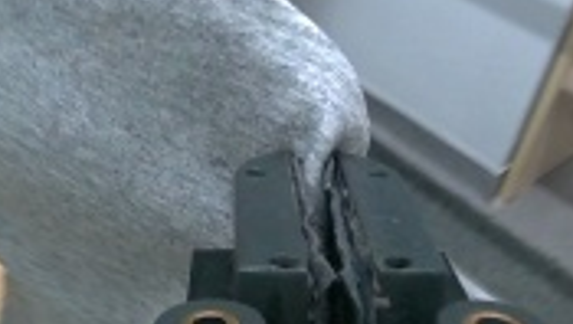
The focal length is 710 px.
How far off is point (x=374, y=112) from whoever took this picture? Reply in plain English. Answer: Point (x=374, y=112) has a depth from the camera of 6.0 feet.
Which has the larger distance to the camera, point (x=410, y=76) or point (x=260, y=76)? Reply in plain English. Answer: As for point (x=410, y=76) and point (x=260, y=76), the farther away is point (x=410, y=76).
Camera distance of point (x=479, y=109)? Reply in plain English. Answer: Point (x=479, y=109) is at a depth of 5.3 feet.
